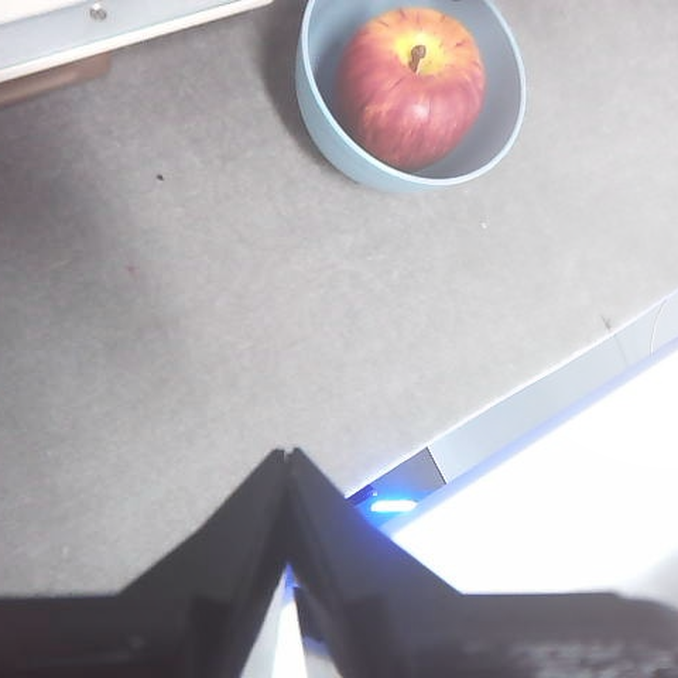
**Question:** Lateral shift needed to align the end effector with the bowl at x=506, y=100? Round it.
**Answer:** 4 in to the right

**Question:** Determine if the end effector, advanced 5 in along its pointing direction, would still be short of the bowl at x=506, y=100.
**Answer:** yes

